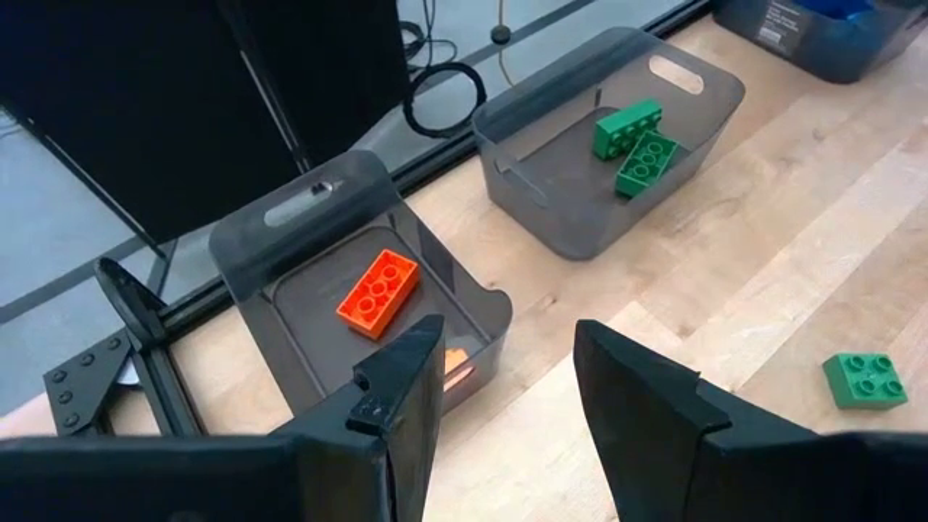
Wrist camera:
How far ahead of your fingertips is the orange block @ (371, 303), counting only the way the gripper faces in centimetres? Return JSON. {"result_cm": 22.8}
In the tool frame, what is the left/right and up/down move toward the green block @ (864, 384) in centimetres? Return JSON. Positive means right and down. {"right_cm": 24.9, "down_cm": 12.1}
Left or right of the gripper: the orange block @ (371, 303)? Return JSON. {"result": "left"}
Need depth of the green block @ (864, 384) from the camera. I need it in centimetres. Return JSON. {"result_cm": 30.4}
